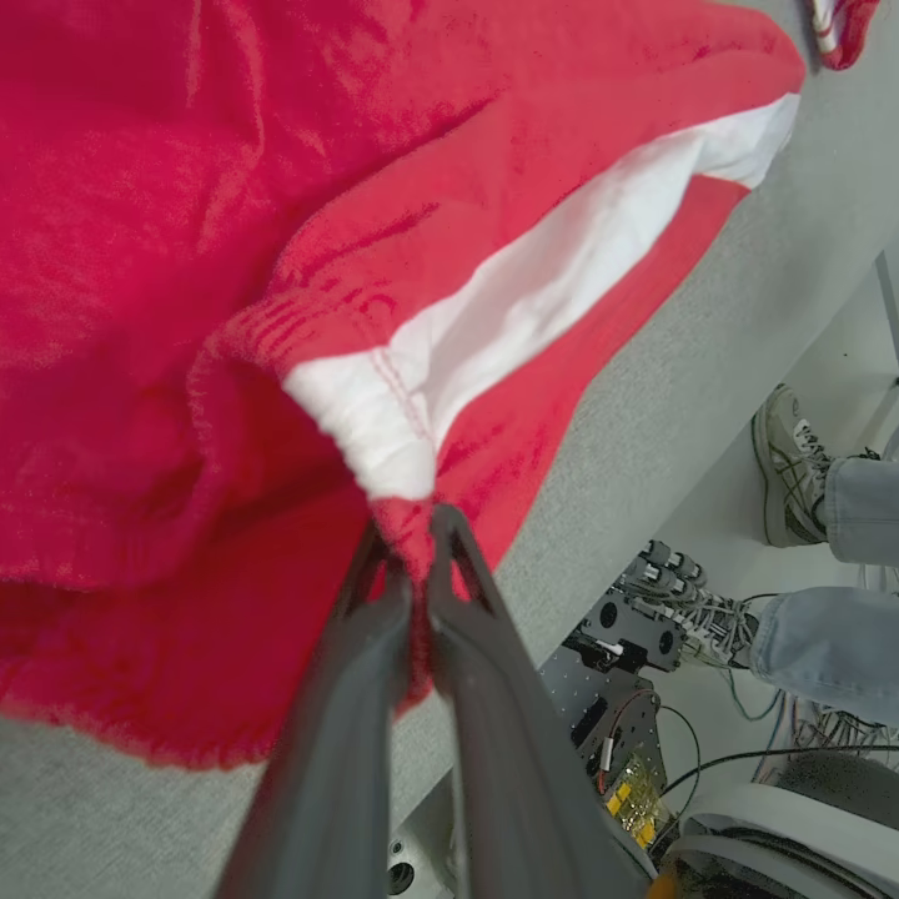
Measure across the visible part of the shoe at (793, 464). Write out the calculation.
Real span ~ 10.2 cm
Endpoints: (760, 469), (831, 460)
Span in pixels = sqrt((831 - 760)**2 + (469 - 460)**2) = 72 px
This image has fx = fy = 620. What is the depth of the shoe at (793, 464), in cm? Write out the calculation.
Distance from the camera = focal length * real span / span in pixels = 620 * 10.2 / 72 = 87.8 cm
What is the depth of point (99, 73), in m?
0.127
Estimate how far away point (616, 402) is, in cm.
25.2
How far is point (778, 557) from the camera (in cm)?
101.6
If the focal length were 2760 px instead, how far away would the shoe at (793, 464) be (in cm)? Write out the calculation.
Distance from the camera = focal length * real span / span in pixels = 2760 * 10.2 / 72 = 391.0 cm
